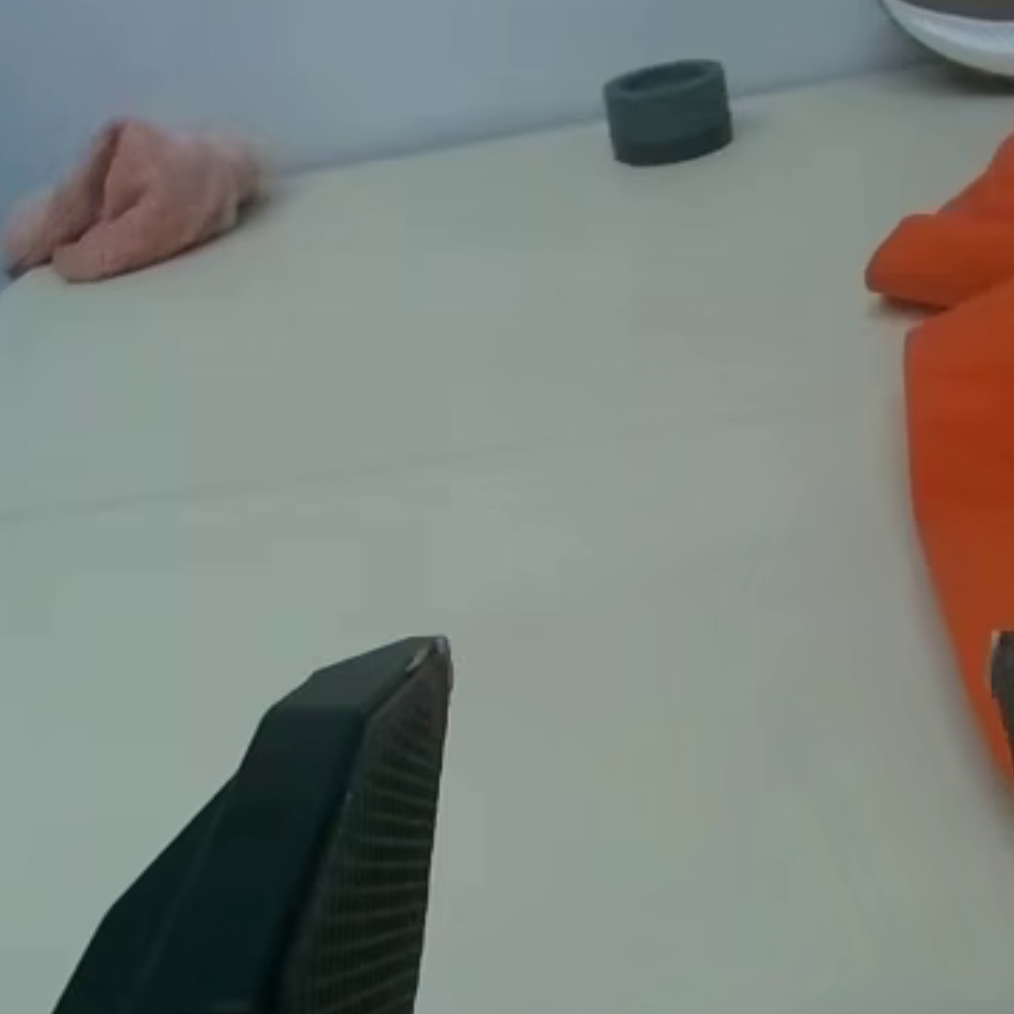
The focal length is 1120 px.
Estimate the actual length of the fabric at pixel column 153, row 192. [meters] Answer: Around 0.145 m.
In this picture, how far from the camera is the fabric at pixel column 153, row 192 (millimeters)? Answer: Around 584 mm.
